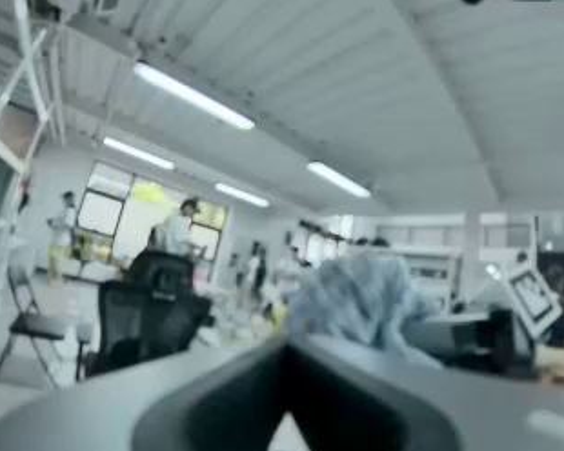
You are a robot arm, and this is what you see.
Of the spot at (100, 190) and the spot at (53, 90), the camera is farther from the spot at (100, 190).
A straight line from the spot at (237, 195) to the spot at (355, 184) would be 2.27 m long.
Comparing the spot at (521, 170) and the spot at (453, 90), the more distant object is the spot at (521, 170).
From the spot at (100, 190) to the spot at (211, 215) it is 2.25 m.
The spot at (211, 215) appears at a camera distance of 4.63 m.
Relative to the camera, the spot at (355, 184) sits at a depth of 3.61 m.
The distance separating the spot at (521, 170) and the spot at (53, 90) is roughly 5.57 m.
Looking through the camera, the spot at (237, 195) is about 4.96 m away.
